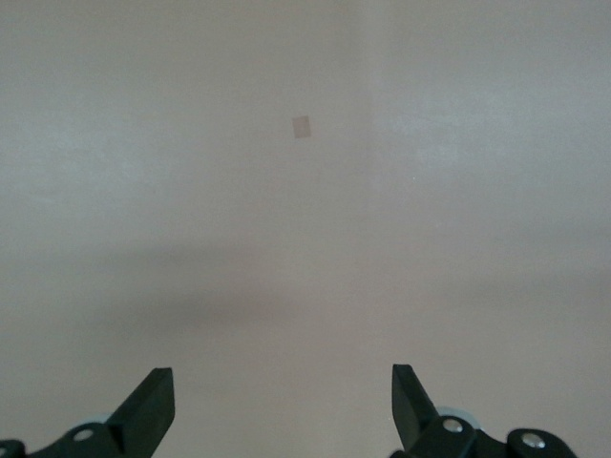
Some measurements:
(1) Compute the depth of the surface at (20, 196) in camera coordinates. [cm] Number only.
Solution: 51.8
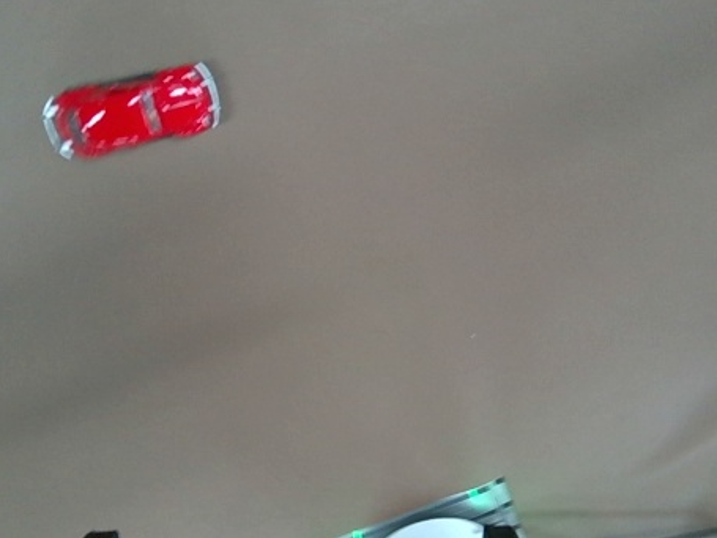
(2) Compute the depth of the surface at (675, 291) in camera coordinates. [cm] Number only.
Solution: 54.8
